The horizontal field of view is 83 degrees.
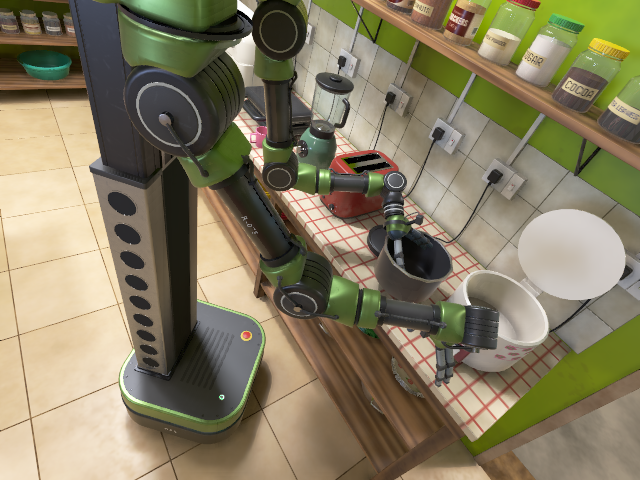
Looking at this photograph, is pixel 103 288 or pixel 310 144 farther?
pixel 103 288

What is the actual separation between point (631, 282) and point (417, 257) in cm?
57.2

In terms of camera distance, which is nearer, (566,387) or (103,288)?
(566,387)

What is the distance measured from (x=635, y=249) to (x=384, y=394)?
875 millimetres

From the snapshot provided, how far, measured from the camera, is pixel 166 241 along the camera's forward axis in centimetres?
91.6

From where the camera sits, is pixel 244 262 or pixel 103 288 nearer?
pixel 103 288

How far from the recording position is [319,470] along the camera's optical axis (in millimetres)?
1471

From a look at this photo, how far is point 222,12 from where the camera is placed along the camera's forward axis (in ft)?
1.293

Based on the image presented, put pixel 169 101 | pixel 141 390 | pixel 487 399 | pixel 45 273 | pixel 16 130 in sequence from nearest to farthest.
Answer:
1. pixel 169 101
2. pixel 487 399
3. pixel 141 390
4. pixel 45 273
5. pixel 16 130

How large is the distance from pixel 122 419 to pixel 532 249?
5.284 ft

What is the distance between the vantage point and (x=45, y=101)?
2780 mm

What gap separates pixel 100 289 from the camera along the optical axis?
1.798 meters

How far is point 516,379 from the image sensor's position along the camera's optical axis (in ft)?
3.419

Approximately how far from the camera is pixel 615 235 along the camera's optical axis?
88.3cm

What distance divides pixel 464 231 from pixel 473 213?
0.109 metres

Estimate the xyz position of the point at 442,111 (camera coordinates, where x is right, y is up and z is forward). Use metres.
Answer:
(0.457, 0.479, 1.341)

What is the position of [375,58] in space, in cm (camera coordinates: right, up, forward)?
(23.7, 77.5, 153.6)

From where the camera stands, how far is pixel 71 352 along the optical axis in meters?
1.561

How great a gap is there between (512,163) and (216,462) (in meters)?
1.545

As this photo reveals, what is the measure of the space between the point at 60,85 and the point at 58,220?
1367 mm

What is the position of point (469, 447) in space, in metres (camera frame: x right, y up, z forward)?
(0.693, -0.962, 1.666)

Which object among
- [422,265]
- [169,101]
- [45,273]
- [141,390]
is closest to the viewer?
[169,101]

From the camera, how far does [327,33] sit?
1.736m
